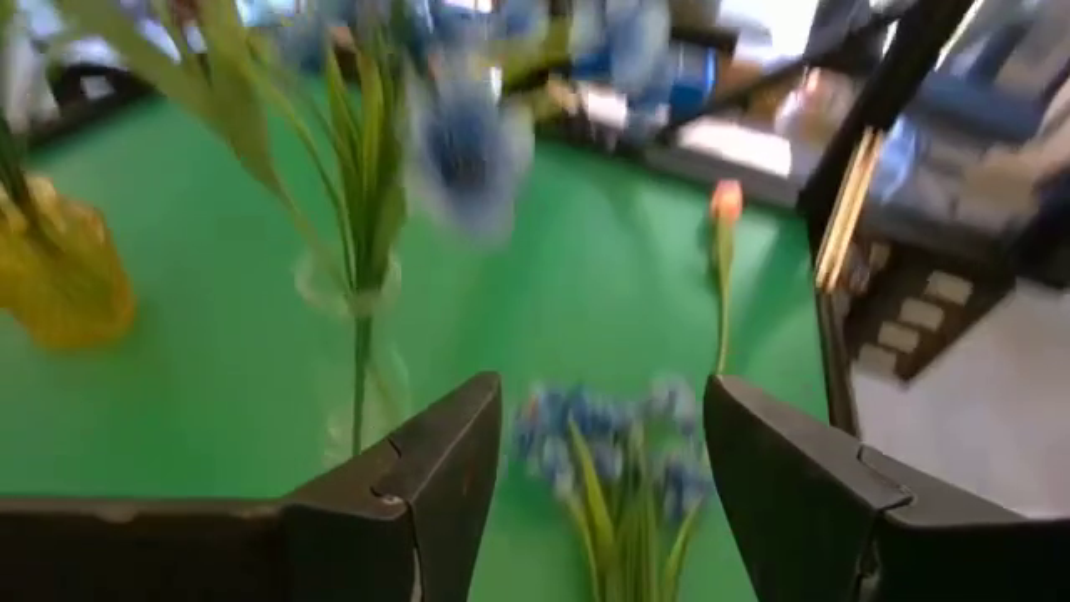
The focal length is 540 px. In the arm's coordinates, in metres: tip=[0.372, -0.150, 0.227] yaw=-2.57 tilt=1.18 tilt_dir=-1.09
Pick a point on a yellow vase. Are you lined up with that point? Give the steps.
Yellow vase: at (61, 275)
Where the gripper would land if it went straight down: below the image
Offset right in the image ~ -0.279 m
Offset up in the image ~ 0.193 m
Image right, in the arm's axes = (cos(yaw), sin(yaw)) = (cos(-2.57), sin(-2.57)) = (-0.841, -0.541)
Image up, in the arm's axes = (-sin(yaw), cos(yaw)) = (0.541, -0.841)
Move = offset right * image right + offset up * image up = -0.279 * (-0.841, -0.541) + 0.193 * (0.541, -0.841) = (0.339, -0.011) m
Target = tip + move = (0.372, -0.150) + (0.339, -0.011) = (0.711, -0.161) m
Length of the move = sqrt(0.339**2 + (-0.011)**2) = 0.339 m
Lined up (within 0.02 m)? 0.339 >= 0.02, so no
